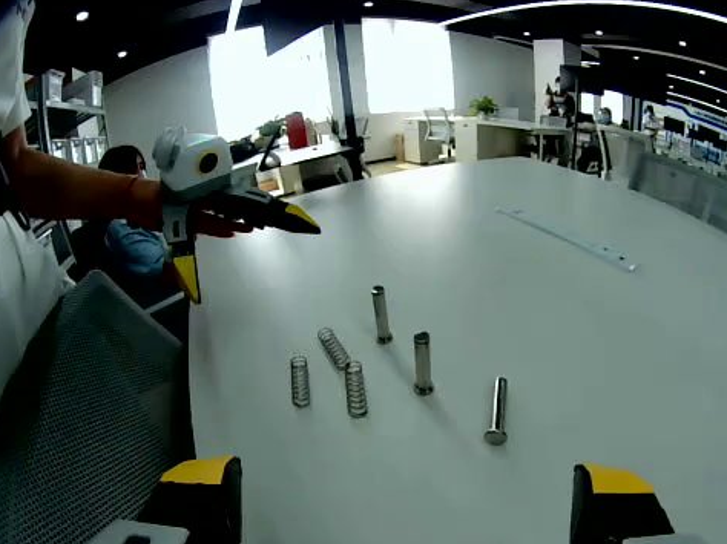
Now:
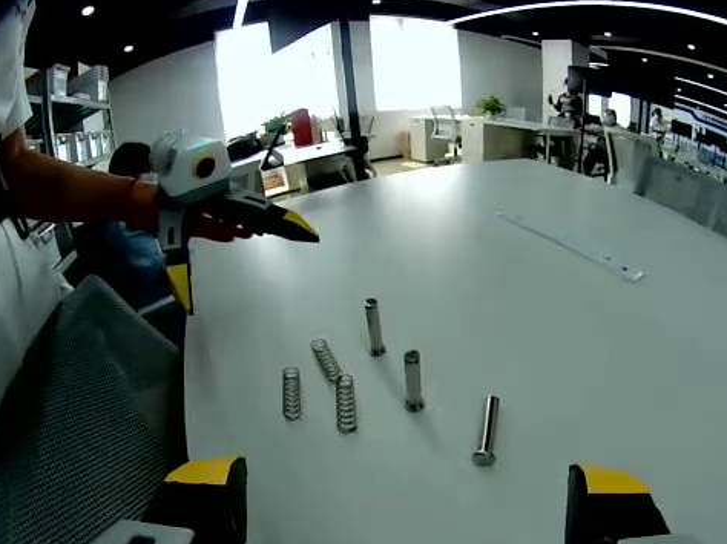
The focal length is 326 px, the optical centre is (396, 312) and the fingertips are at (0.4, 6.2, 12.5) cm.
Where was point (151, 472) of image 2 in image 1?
[153, 467]
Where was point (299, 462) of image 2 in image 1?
[308, 449]
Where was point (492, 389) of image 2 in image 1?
[500, 372]
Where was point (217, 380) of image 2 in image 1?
[220, 375]
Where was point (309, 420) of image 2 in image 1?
[317, 407]
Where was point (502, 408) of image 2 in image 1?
[510, 390]
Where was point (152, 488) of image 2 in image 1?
[153, 483]
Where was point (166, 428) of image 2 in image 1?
[170, 422]
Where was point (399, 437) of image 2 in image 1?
[408, 421]
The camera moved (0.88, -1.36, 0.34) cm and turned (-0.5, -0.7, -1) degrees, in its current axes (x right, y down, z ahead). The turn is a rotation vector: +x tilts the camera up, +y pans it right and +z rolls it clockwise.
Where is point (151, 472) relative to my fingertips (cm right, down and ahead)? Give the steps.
Same point in image 1: (153, 467)
Lens distortion: too large to triangulate
Depth ≈ 19.2 cm
Right of the camera ≈ -20.8 cm
Down from the camera ≈ 13.6 cm
From the fingertips = (right, down, depth) - fingertips = (-20.8, 13.6, 19.2) - (0.4, 6.2, 12.5) = (-21.2, 7.4, 6.7) cm
Would closing now pinch that exact spot? no
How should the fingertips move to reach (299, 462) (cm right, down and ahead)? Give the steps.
Same point in image 1: (308, 449)
Lens distortion: too large to triangulate
Depth ≈ 22.2 cm
Right of the camera ≈ -7.4 cm
Down from the camera ≈ 11.4 cm
From the fingertips = (right, down, depth) - fingertips = (-7.4, 11.4, 22.2) - (0.4, 6.2, 12.5) = (-7.8, 5.2, 9.7) cm
Would closing now pinch that exact spot? no
